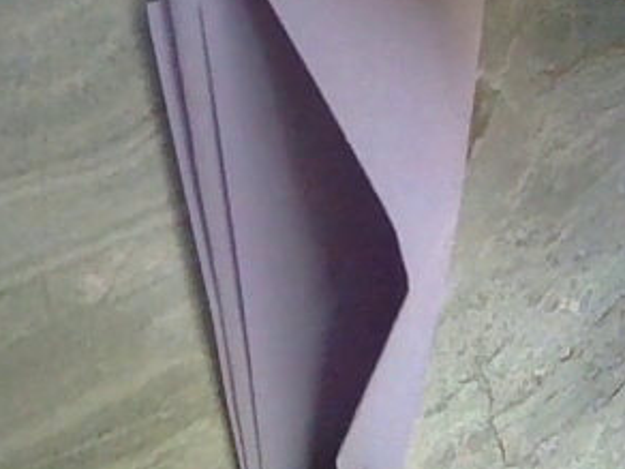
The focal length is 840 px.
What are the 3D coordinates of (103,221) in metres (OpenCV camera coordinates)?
(-0.017, -0.001, 0.069)

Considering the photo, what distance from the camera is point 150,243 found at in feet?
0.239

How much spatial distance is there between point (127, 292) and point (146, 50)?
0.067ft

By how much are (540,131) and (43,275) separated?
0.069 metres

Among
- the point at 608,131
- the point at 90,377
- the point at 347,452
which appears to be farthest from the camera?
the point at 608,131

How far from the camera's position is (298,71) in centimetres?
7.6

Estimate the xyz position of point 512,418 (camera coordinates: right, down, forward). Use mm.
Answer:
(29, 26, 120)

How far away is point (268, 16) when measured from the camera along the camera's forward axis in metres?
0.072

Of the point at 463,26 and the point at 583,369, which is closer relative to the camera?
the point at 463,26

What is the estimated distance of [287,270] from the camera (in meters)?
0.082

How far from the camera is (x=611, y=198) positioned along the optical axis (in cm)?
12.6

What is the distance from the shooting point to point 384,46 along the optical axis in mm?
82

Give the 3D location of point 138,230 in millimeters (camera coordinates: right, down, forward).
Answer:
(-15, 0, 72)

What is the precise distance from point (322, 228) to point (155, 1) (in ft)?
0.091

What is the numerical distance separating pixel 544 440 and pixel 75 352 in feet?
0.271

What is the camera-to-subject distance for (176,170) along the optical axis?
73 millimetres

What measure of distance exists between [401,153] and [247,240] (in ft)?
0.067

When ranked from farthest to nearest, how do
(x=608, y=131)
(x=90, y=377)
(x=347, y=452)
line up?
(x=608, y=131) → (x=347, y=452) → (x=90, y=377)

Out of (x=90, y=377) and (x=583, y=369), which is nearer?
(x=90, y=377)

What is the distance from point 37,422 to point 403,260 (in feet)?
0.138

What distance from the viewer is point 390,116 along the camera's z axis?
85 mm

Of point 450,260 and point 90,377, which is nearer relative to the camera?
point 90,377

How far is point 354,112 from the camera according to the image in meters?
0.082
